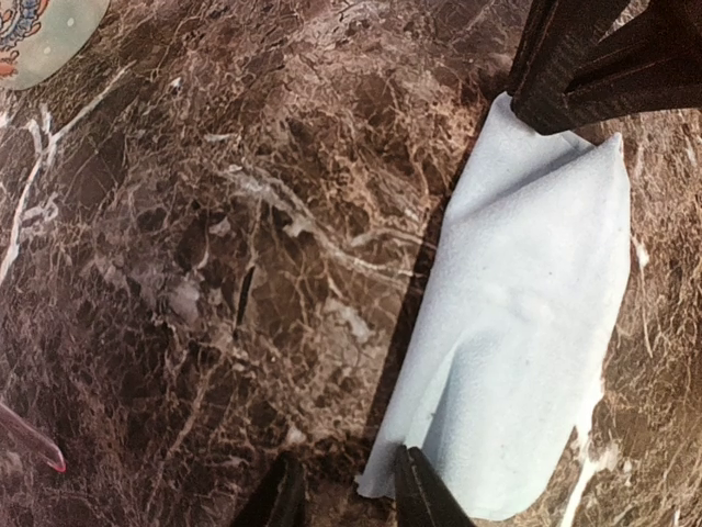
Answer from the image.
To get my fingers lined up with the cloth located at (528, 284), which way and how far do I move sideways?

right: 52 mm

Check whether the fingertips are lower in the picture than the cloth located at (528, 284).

yes

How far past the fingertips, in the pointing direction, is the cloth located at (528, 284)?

29 mm

